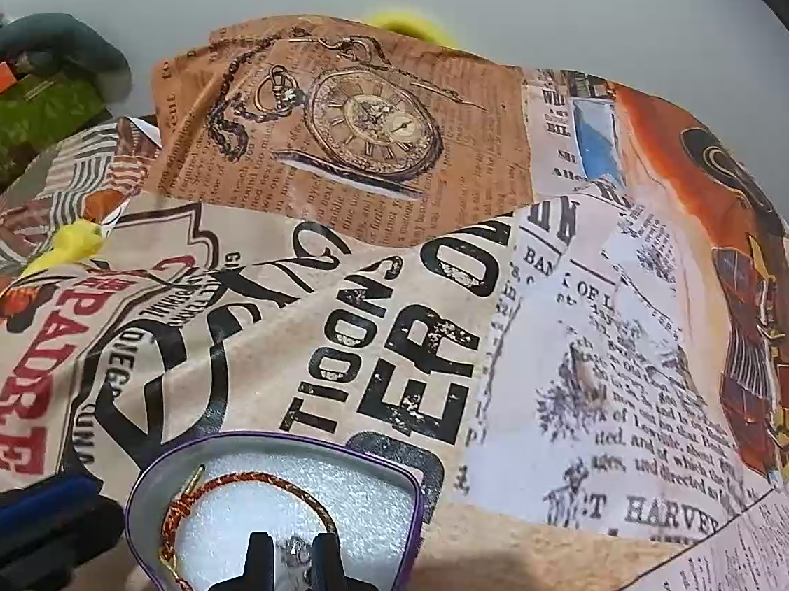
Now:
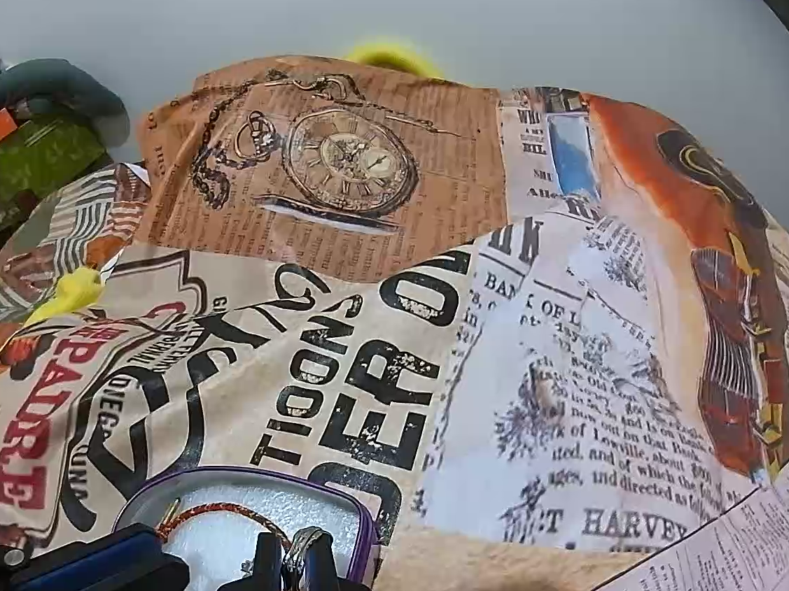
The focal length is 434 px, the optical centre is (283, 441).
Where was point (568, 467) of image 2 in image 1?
[610, 452]
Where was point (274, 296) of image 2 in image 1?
[292, 253]
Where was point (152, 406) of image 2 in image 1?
[168, 363]
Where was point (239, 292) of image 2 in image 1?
[254, 247]
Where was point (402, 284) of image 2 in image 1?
[443, 249]
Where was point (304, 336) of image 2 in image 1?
[340, 295]
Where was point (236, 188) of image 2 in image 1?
[255, 141]
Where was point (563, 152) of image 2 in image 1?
[588, 137]
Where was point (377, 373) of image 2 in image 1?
[418, 339]
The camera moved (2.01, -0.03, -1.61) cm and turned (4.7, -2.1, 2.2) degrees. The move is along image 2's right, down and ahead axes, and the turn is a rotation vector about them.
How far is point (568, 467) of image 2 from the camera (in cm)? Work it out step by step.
Match in image 1: (610, 452)
Lens distortion: too large to triangulate
Depth by eye ≈ 14.4 cm
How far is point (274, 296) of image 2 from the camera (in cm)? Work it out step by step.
Match in image 1: (292, 253)
Lens distortion: too large to triangulate
Depth by eye ≈ 33.5 cm
